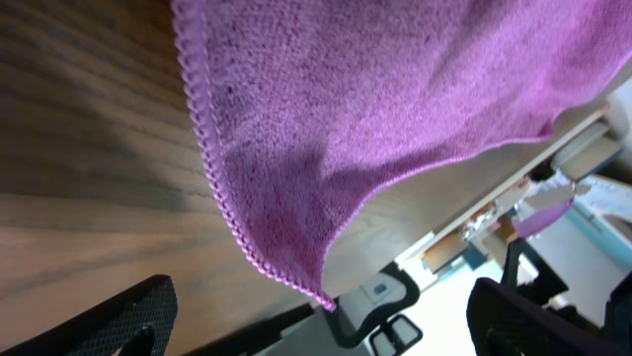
How much should the hand move in the plane perpendicular to the gripper's axis to point right at the purple terry cloth at pixel x=354, y=93? I need it in millimetres.
12 mm to the right, 51 mm up
How far to go forward till I'm level with the purple terry cloth at pixel x=354, y=93? I need it in millimetres.
38 mm
